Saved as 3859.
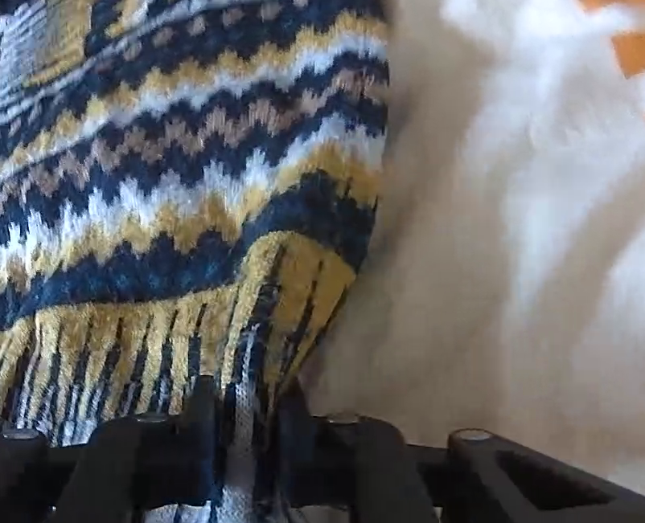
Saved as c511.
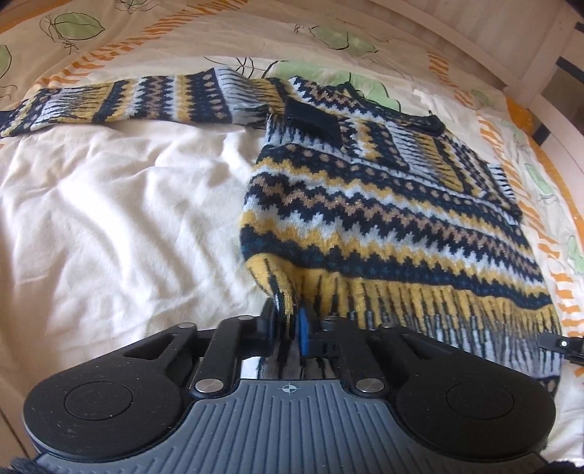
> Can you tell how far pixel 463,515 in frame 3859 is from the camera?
8.0 cm.
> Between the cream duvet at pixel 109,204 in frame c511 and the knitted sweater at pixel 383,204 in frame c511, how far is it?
22.3 cm.
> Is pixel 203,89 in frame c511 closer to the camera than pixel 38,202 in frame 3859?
No.
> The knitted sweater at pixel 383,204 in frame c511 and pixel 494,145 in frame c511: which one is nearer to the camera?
The knitted sweater at pixel 383,204 in frame c511.
